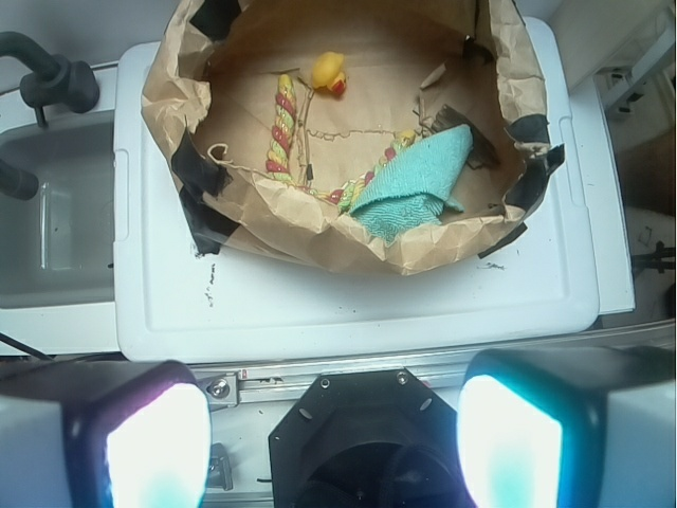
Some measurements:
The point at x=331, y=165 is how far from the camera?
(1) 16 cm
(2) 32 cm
(2)

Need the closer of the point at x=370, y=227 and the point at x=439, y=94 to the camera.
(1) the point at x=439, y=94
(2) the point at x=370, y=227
(2)

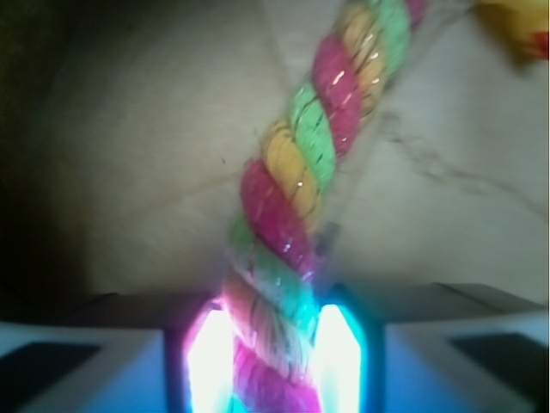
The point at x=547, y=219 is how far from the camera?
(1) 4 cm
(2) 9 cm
(2)

